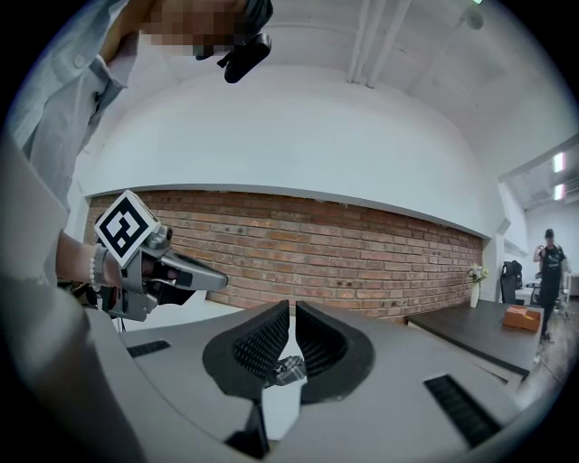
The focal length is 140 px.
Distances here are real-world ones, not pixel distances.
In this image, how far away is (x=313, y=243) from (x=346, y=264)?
0.236 meters

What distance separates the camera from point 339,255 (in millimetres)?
768

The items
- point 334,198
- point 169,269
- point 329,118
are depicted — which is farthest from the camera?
point 329,118

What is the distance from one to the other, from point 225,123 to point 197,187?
22.21 inches

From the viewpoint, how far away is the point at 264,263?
77.3cm

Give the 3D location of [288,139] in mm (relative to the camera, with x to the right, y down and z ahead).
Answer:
(-10, -587, 783)

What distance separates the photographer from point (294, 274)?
756 mm

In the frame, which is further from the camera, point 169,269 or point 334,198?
point 334,198

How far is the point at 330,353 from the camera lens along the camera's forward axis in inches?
2.31

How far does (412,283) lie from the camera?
0.716 m

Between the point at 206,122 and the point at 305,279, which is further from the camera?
the point at 206,122

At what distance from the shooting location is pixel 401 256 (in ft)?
2.475

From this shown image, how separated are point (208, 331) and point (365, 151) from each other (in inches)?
41.47

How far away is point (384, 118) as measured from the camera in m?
0.837

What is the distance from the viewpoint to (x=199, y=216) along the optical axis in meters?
0.846

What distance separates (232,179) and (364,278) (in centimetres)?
98.2

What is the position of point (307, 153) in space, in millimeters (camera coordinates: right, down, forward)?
(105, -468, 755)
